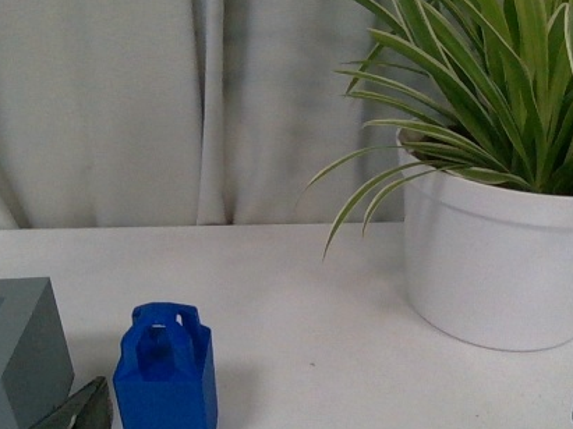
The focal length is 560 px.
**Can you measure point <533, 222> to point <237, 137>? I need it in mm. Tell me briefly.**
That's roughly 300 mm.

**Point <237, 137> and the white pot at <523, 259>: which of them is farther from the lens? Tell me briefly.**
Point <237, 137>, by depth.

**What distance separates point <13, 230> from the camera? I need it in mm. Tell me briefly.**
595 mm.

**Estimate the distance from the camera to point <294, 99>. I need it in mm. Tell me briefly.**
Estimated at 532 mm.

